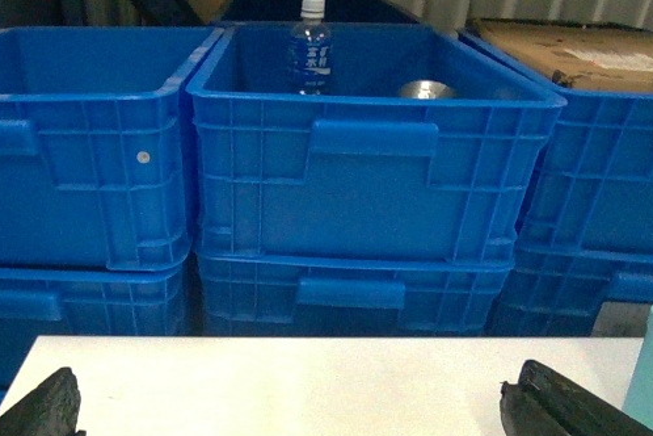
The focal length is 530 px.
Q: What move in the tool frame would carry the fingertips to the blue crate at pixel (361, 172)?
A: Right 8.9 centimetres, down 10.5 centimetres and forward 36.1 centimetres
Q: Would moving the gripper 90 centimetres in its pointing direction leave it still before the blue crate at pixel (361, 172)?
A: No
